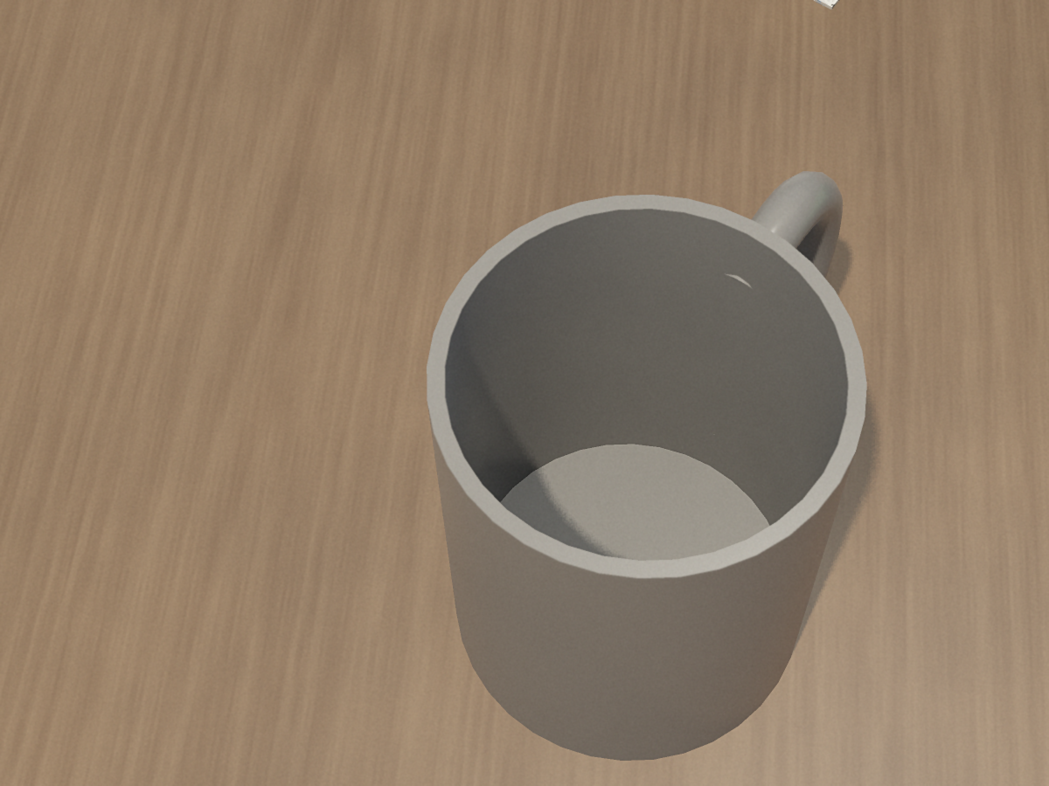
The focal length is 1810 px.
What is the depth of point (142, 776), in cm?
36.5
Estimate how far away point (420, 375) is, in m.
0.41
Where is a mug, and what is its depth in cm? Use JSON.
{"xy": [644, 450], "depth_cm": 39.4}
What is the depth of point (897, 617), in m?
0.38
